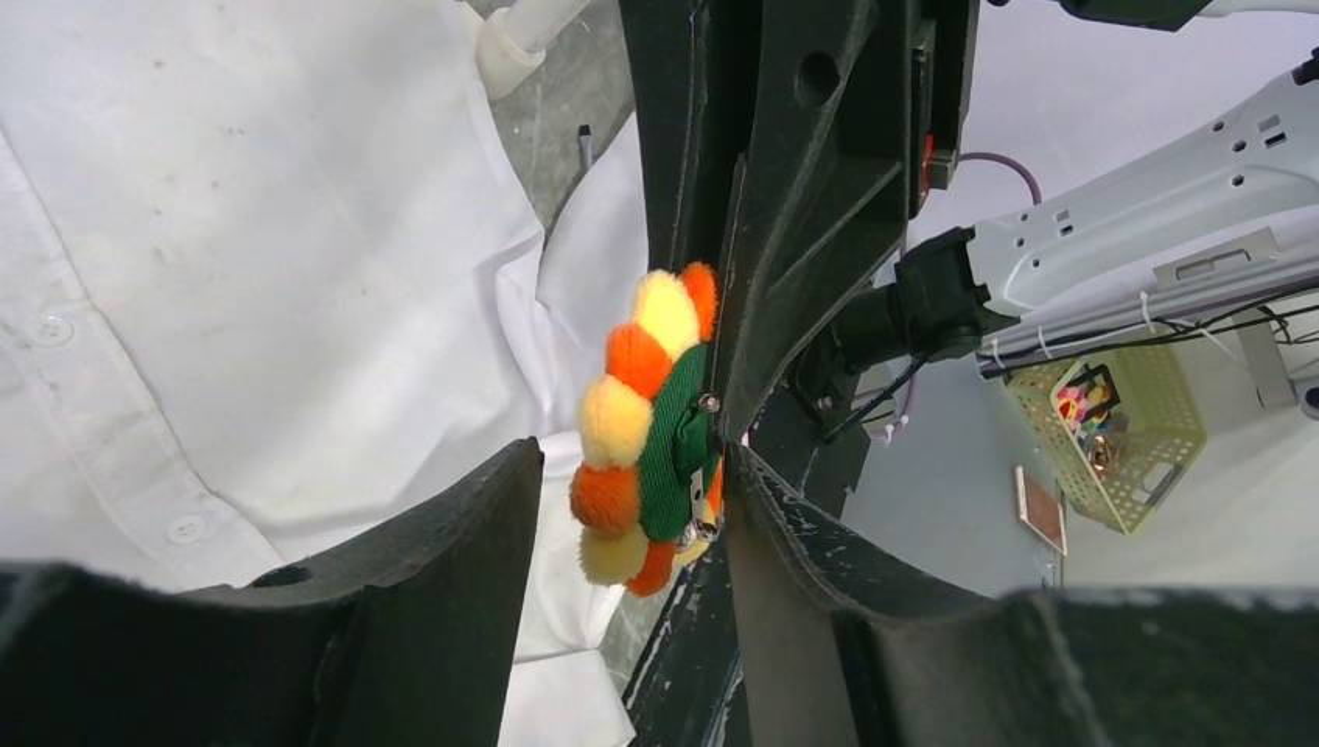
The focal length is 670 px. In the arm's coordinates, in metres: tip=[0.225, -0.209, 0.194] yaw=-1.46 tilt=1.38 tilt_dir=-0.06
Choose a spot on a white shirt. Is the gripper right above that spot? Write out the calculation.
White shirt: at (234, 234)
Where the gripper would land: (345, 554)
Error right in the image ≈ -0.071 m
Error up in the image ≈ 0.120 m
Image right, in the arm's axes = (cos(yaw), sin(yaw)) = (cos(-1.46), sin(-1.46)) = (0.111, -0.994)
Image up, in the arm's axes = (-sin(yaw), cos(yaw)) = (0.994, 0.111)
Move = error right × image right + error up × image up = -0.071 × (0.111, -0.994) + 0.120 × (0.994, 0.111) = (0.111, 0.084) m
New position = tip + move = (0.225, -0.209) + (0.111, 0.084) = (0.336, -0.125) m
Distance to move = √(0.111² + 0.084²) = 0.139 m
Lined up (within 0.02 m)? 0.139 ≥ 0.02, so no
